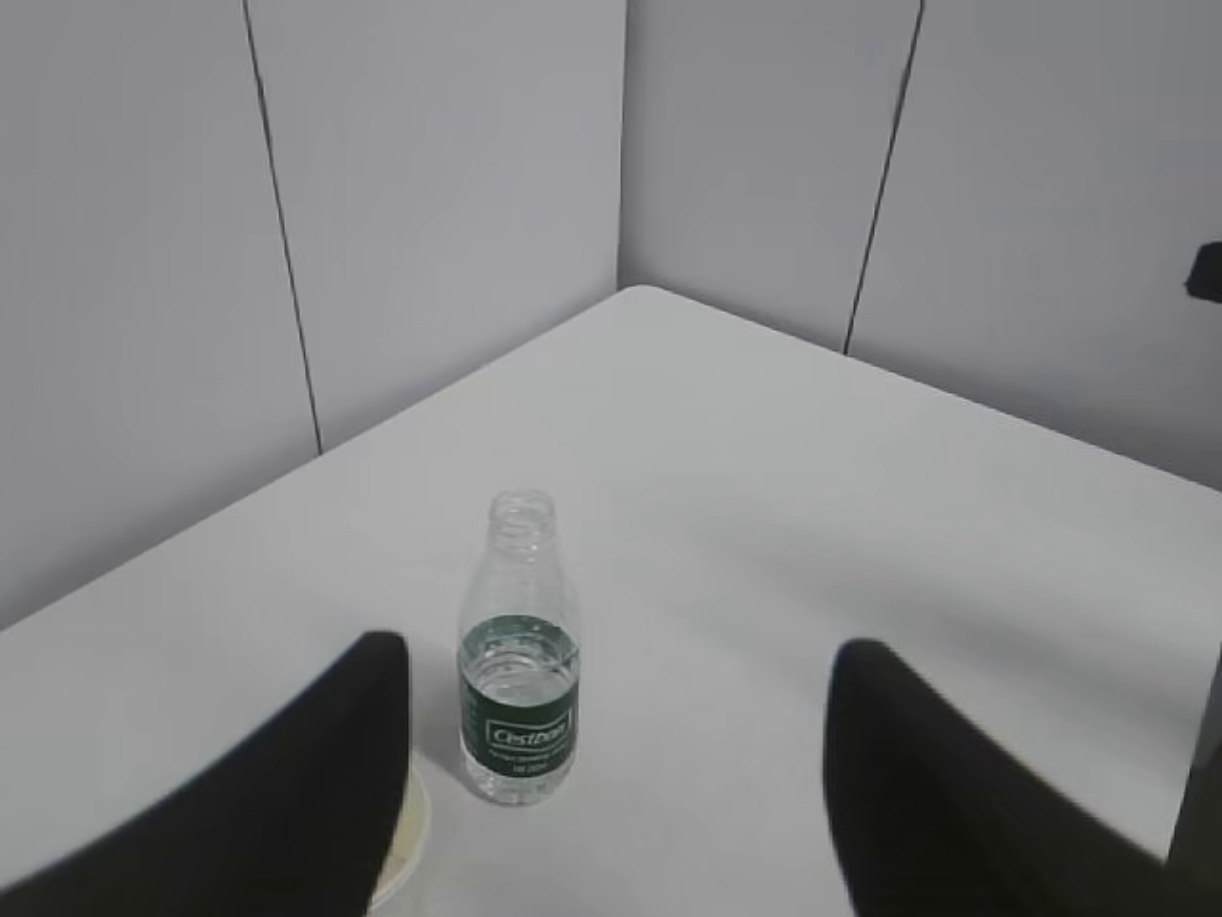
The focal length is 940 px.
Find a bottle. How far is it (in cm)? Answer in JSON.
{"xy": [520, 654], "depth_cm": 44.3}
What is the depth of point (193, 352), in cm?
63.7
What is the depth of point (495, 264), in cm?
86.9
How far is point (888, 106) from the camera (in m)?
0.819
